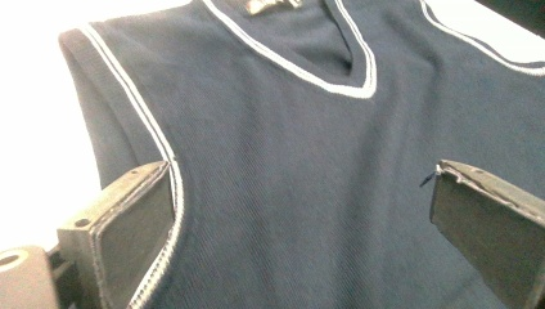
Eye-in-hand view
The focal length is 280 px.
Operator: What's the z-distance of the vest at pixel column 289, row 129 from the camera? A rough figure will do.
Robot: ~8 inches
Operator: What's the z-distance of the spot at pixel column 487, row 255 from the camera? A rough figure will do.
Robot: ~3 inches
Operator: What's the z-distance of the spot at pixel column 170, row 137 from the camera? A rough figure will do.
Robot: ~8 inches
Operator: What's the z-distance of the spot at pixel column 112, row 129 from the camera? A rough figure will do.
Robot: ~7 inches
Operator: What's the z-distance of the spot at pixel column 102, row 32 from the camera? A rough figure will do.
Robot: ~10 inches
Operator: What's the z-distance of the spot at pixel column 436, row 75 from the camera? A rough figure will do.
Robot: ~11 inches
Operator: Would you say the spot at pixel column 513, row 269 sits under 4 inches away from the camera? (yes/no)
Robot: Yes
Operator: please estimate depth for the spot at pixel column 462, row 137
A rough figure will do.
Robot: ~9 inches
